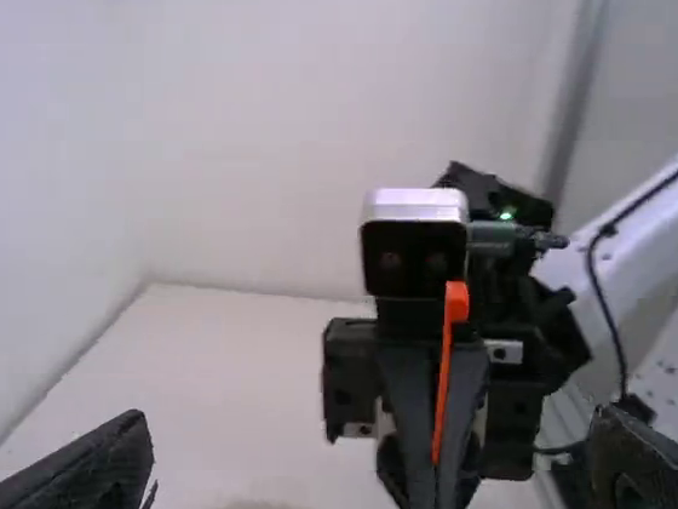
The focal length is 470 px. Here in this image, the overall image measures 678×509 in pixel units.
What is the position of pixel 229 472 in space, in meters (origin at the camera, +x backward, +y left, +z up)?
(-0.573, 0.132, -0.263)

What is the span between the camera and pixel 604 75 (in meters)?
0.780

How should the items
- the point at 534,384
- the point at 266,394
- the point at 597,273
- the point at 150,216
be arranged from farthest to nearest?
the point at 150,216 > the point at 266,394 > the point at 597,273 > the point at 534,384

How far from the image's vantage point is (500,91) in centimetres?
83.0

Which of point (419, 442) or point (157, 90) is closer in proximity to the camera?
point (419, 442)

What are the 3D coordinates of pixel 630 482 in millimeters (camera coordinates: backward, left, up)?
(-76, -49, -39)

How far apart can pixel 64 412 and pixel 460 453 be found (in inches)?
25.67

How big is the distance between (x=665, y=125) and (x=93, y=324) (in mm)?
1046

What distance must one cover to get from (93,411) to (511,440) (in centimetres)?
61.4

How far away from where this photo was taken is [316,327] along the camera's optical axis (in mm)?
897

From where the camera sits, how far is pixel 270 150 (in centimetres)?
89.7

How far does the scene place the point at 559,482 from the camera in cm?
54.5

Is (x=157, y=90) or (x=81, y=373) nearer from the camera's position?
(x=81, y=373)

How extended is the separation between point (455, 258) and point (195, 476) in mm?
507

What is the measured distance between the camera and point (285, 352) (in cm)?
81.5

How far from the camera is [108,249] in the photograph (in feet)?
2.777

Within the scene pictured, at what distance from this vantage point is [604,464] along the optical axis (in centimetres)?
8.4
